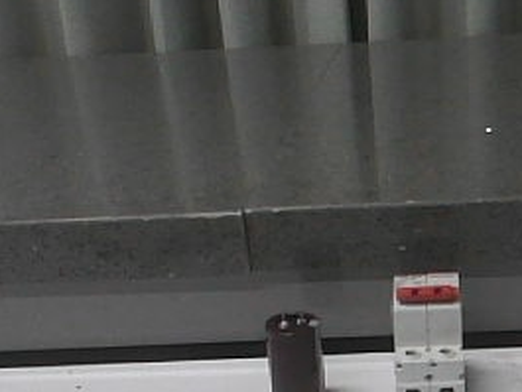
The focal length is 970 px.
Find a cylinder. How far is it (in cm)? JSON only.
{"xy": [298, 377], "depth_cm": 52.2}
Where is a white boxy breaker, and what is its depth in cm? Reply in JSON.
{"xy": [424, 298], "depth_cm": 49.6}
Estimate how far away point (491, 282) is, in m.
0.58
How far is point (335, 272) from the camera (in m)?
0.58
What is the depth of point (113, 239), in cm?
57.5
